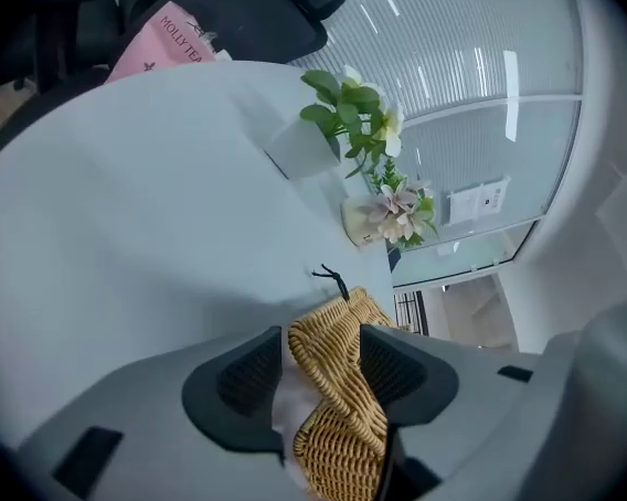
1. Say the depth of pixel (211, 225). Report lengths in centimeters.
10.5 centimeters
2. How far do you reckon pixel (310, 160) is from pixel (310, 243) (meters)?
0.100 meters
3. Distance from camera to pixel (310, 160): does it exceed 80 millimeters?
yes
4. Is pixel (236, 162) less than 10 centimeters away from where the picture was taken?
no
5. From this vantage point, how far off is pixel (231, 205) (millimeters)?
122 millimeters
